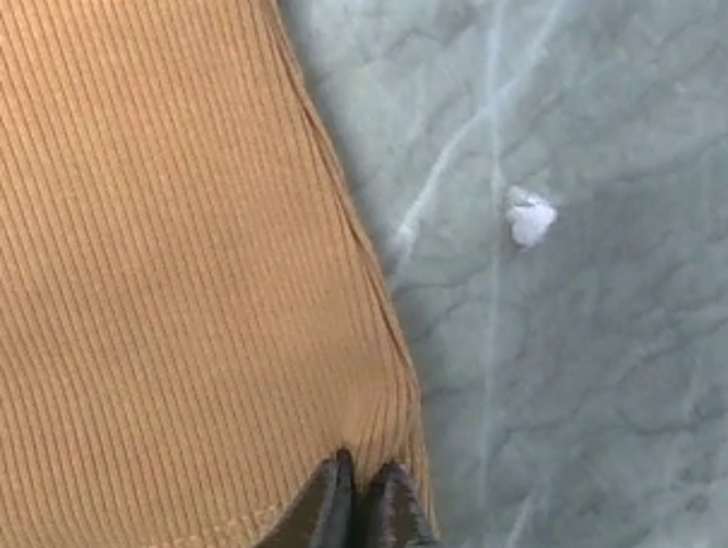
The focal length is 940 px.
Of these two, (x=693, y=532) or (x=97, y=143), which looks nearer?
(x=97, y=143)

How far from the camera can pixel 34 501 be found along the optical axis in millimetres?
148

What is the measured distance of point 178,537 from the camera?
151 mm

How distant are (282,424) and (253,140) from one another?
4.4cm

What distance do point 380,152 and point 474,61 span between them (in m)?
0.019

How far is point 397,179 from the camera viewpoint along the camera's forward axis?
5.56 inches

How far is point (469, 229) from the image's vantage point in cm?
14.4

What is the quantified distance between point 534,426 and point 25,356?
80 mm

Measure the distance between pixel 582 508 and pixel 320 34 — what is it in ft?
0.288

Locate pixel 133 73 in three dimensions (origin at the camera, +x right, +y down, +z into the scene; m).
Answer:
(-0.032, -0.027, 0.134)

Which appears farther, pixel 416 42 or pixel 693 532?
pixel 693 532

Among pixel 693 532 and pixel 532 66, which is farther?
pixel 693 532

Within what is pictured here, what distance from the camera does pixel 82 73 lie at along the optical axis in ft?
0.437

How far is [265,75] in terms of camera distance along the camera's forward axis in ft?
0.443

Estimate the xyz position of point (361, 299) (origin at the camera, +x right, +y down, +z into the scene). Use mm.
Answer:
(0, 4, 144)

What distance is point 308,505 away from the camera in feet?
0.395

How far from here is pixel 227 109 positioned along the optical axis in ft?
0.446

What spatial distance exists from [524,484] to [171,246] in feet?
0.227

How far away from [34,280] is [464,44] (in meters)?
0.071

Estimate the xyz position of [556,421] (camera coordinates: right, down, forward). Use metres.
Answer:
(0.032, 0.024, 0.153)

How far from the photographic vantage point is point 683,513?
158 mm
